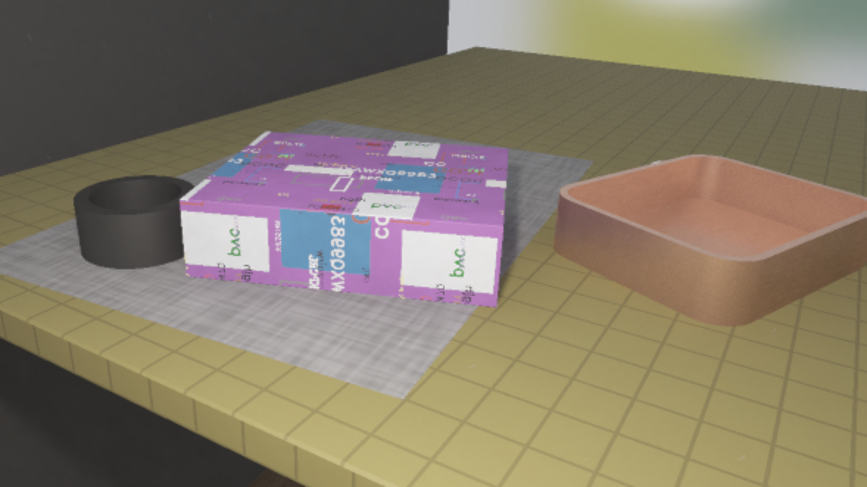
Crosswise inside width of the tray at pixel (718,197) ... 17 centimetres
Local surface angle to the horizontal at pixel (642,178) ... 89°
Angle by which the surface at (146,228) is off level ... 90°
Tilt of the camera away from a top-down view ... 66°
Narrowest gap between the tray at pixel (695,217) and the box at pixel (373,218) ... 5 centimetres
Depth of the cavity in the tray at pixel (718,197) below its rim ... 5 centimetres
